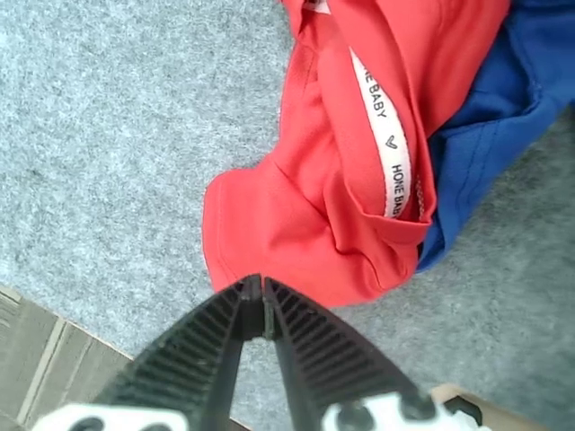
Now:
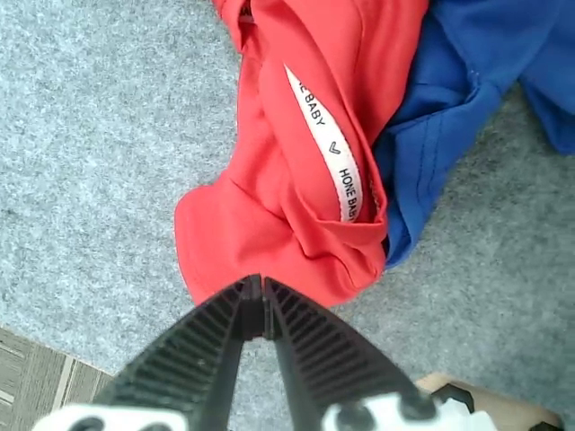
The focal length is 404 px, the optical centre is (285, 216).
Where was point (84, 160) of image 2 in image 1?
[119, 129]
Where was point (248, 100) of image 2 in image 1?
[295, 87]
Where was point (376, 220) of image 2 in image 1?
[422, 220]
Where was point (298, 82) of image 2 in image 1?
[365, 71]
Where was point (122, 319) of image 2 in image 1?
[135, 294]
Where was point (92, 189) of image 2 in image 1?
[123, 159]
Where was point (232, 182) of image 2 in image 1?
[276, 166]
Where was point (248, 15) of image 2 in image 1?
[310, 3]
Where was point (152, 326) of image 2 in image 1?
[165, 305]
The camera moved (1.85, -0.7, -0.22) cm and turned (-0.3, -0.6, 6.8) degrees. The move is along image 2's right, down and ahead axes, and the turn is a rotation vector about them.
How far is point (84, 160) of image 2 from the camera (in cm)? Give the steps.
In image 1: (119, 129)
Lens distortion: small
Without the rotation = (119, 129) rotated by (0.3, 0.6, -6.8) degrees = (115, 147)
Parallax in x = 115 − 84 = 31 px
Pixels from centre = 115 − 285 = -170 px
Depth = (focal length × move right − pixels from centre × move ahead) / parallax = (404 × 1.85 − (-170) × (-0.22)) / 31 = (747.4 − 37.4) / 31 = 710 / 31 = 22.9 cm
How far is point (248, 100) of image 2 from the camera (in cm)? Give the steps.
In image 1: (295, 87)
Lens distortion: small
Without the rotation = (295, 87) rotated by (0.3, 0.6, -6.8) degrees = (284, 84)
Parallax in x = 284 − 248 = 36 px
Pixels from centre = 284 − 285 = -1 px
Depth = (focal length × move right − pixels from centre × move ahead) / parallax = (404 × 1.85 − (-1) × (-0.22)) / 36 = (747.4 − 0.22) / 36 = 747.18 / 36 = 20.8 cm
